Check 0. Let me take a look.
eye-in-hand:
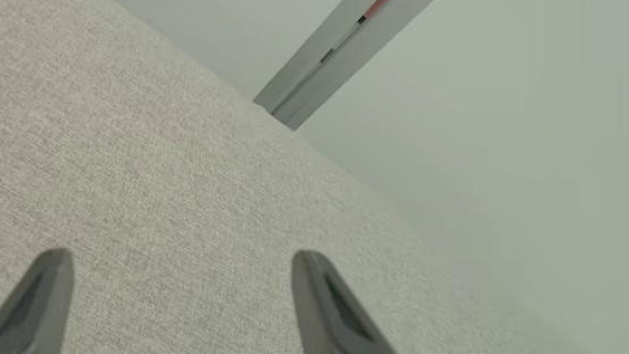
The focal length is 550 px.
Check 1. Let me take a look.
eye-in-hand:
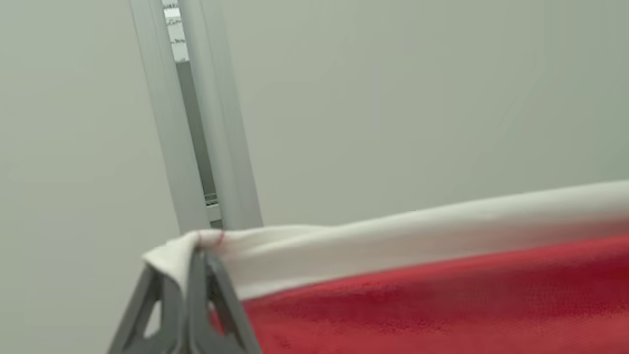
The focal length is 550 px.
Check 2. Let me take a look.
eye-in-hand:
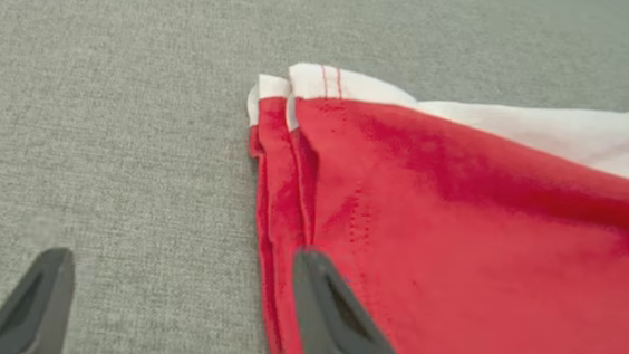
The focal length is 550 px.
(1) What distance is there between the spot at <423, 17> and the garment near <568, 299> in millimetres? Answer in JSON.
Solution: {"answer_mm": 178}
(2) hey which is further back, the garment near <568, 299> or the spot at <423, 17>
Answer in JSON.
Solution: {"answer": "spot at <423, 17>"}
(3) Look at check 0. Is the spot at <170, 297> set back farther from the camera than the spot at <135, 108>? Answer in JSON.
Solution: {"answer": false}
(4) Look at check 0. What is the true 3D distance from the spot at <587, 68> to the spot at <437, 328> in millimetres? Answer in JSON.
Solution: {"answer_mm": 486}
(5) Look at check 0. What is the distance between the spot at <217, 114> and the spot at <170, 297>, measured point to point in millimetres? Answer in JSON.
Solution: {"answer_mm": 167}
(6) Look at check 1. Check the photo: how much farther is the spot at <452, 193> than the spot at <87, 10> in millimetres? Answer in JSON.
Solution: {"answer_mm": 154}
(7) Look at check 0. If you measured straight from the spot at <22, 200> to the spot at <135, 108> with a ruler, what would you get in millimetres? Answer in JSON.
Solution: {"answer_mm": 106}
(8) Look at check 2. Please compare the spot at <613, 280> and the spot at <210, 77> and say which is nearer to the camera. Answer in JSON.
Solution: {"answer": "spot at <613, 280>"}
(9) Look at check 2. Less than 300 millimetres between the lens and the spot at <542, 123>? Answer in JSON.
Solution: {"answer": true}
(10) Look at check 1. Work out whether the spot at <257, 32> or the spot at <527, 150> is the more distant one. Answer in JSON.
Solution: {"answer": "spot at <527, 150>"}
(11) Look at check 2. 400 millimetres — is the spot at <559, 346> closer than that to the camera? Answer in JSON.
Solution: {"answer": true}
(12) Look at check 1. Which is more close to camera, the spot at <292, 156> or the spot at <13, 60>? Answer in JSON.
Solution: {"answer": "spot at <13, 60>"}
